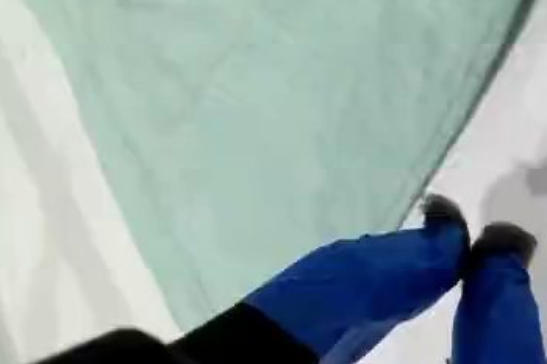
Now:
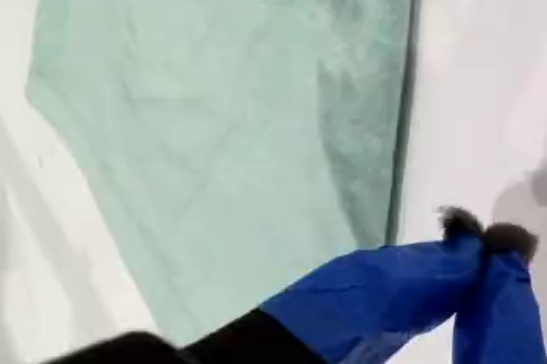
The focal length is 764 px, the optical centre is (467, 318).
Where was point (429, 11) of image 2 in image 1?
out of view
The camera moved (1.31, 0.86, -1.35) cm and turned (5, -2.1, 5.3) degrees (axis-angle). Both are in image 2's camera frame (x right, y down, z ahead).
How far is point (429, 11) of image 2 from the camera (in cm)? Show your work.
Match in image 1: out of view, so can't triangulate
Depth by eye: about 24.9 cm
